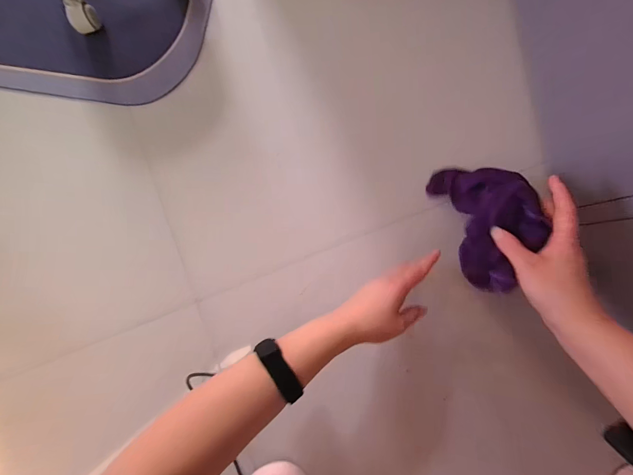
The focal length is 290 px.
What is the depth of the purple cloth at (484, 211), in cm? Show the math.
Edges: (451, 167), (508, 292)
Real span ≈ 18.3 cm
Span in pixels = √((508 - 451)² + (292 - 167)²) = 137 px
Depth = focal length · real span / span in pixels = 290 · 18.3 / 137 = 38.7 cm
